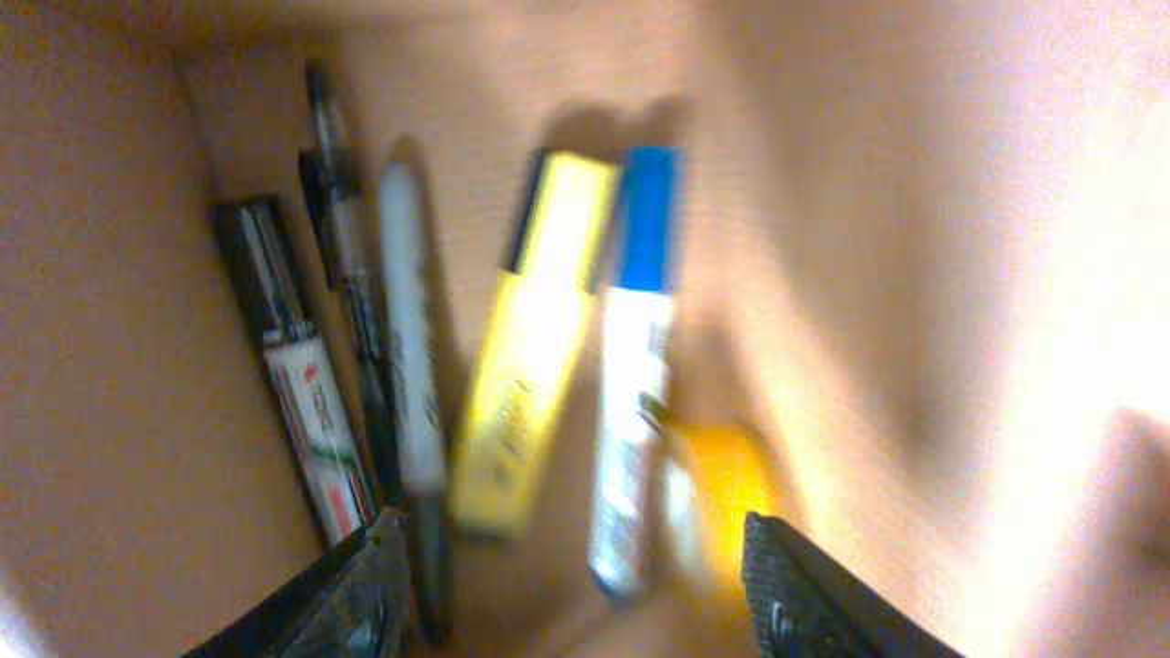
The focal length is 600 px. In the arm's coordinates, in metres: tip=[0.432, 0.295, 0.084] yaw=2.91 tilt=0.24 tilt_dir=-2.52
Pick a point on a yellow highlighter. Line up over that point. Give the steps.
Yellow highlighter: at (538, 320)
Spot straight below the gripper: (538, 388)
Error right in the picture ≈ 0.000 m
Error up in the picture ≈ 0.019 m
Picture right, in the arm's axes = (cos(yaw), sin(yaw)) = (cos(2.91), sin(2.91)) = (-0.973, 0.230)
Picture up, in the arm's axes = (-sin(yaw), cos(yaw)) = (-0.230, -0.973)
Move = error right × picture right + error up × picture up = 0.000 × (-0.973, 0.230) + 0.019 × (-0.230, -0.973) = (-0.004, -0.018) m
Goal = tip + move = (0.432, 0.295) + (-0.004, -0.018) = (0.428, 0.277) m
Length of the move = √((-0.004)² + (-0.018)²) = 0.018 m
Lined up already (within 0.02 m)? 0.018 < 0.02, so yes
